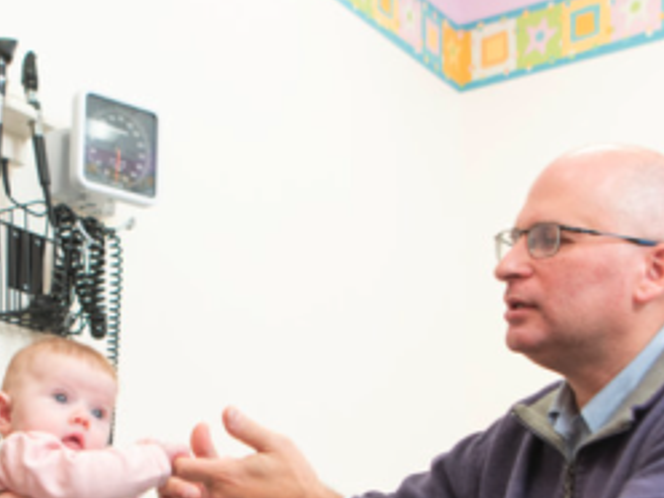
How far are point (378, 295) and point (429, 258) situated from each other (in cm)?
40

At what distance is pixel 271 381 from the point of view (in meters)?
3.56

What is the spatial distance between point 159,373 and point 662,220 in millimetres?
1394

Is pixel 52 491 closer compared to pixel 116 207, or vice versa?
pixel 52 491

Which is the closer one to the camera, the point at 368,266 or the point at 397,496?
the point at 397,496

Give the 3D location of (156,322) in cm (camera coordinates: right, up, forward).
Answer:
(-39, -16, 314)

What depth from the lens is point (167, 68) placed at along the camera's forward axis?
3344mm

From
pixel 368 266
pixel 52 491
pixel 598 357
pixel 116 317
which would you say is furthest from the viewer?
pixel 368 266

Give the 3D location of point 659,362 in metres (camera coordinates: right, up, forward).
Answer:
(0.42, -0.15, 1.91)

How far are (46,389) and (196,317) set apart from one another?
139 cm

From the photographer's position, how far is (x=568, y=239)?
2.05 metres

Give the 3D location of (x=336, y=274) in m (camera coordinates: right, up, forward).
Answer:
(0.01, -0.07, 3.96)

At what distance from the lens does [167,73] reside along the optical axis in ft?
11.0

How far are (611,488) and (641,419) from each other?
0.34 ft

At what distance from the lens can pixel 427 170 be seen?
4.59 metres

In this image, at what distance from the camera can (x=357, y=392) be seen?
3.98 meters

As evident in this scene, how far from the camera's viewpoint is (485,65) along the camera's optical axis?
192 inches

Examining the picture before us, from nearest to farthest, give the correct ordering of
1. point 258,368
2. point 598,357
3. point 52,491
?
point 52,491 → point 598,357 → point 258,368

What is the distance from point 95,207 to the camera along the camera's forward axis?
2.88 m

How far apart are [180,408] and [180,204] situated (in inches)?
18.9

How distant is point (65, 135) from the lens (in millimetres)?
2819

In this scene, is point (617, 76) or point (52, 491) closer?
point (52, 491)

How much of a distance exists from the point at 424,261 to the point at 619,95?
79cm
